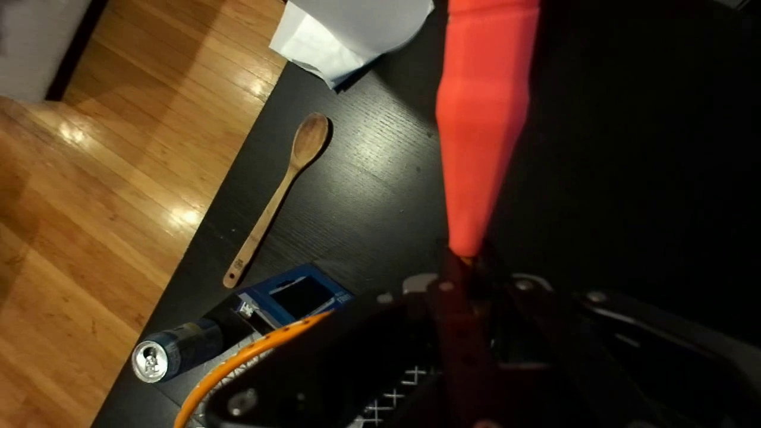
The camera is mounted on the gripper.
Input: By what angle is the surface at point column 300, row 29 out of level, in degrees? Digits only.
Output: 12
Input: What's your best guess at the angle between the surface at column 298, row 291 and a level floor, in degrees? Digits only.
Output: 80
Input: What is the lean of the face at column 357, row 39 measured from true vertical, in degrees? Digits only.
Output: 18
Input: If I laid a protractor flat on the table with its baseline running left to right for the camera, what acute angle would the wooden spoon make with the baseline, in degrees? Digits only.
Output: 61
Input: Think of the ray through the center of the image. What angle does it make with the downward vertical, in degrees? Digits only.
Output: 13
